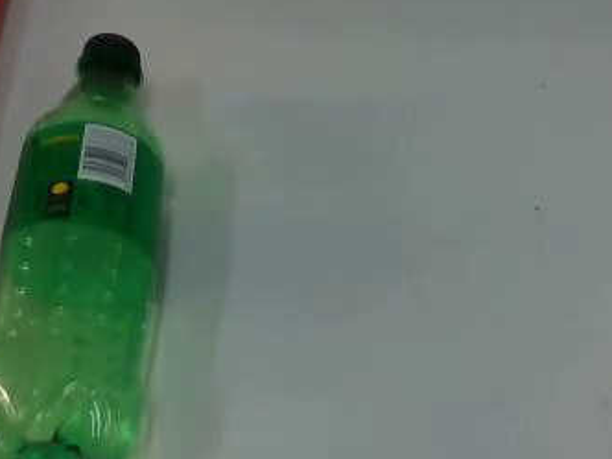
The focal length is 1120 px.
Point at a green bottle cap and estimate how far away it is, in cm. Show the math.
Location: (113, 52)
Edge pixels: (84, 51), (140, 62)
Span in pixels = sqrt((140 - 84)^2 + (62 - 51)^2) = 57 px
Physical span: about 2.7 cm
Depth = focal length * physical span / span in pixels = 1120 * 2.7 / 57 = 53.1 cm
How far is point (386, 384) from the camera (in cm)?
47.1
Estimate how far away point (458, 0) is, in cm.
63.7
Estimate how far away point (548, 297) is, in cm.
49.8
